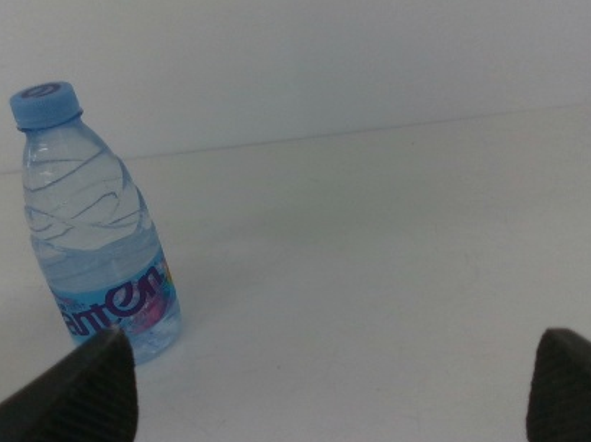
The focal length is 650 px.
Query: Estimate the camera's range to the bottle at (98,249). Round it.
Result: 14 inches
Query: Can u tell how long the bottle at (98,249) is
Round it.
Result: 6 inches
